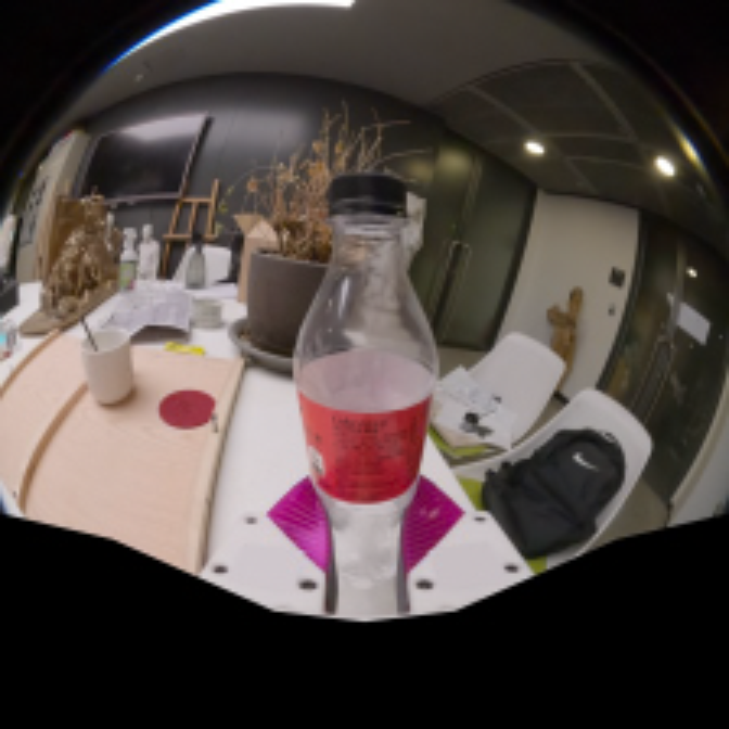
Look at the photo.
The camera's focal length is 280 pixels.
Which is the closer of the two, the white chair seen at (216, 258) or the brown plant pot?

brown plant pot

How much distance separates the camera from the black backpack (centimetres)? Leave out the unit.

54

